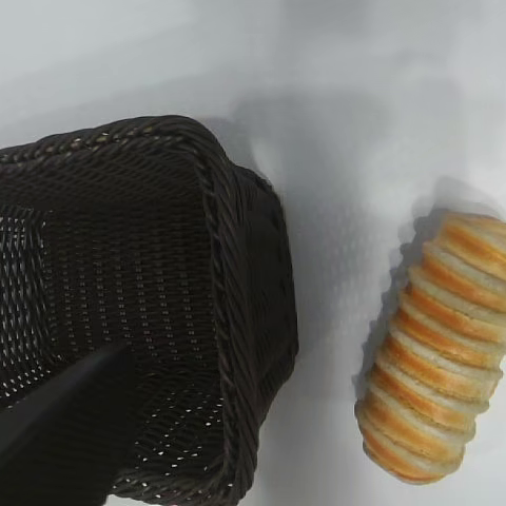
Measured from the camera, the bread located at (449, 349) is 258 mm away.
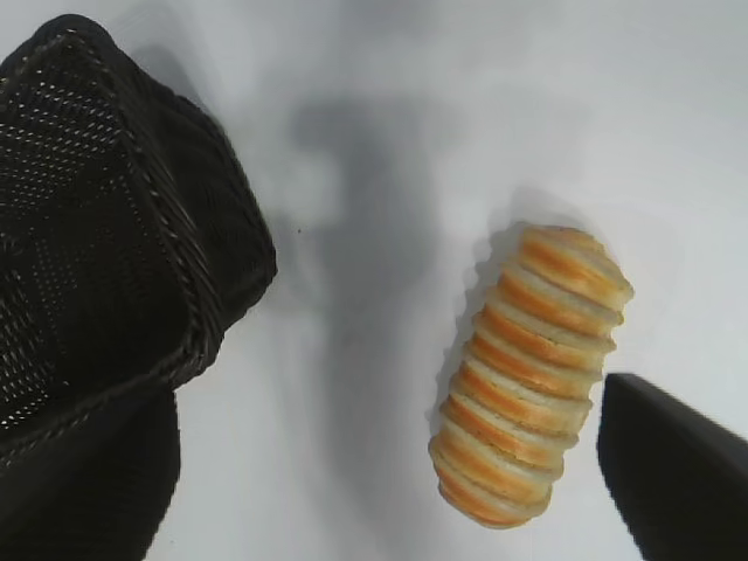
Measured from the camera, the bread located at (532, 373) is 256 mm away.
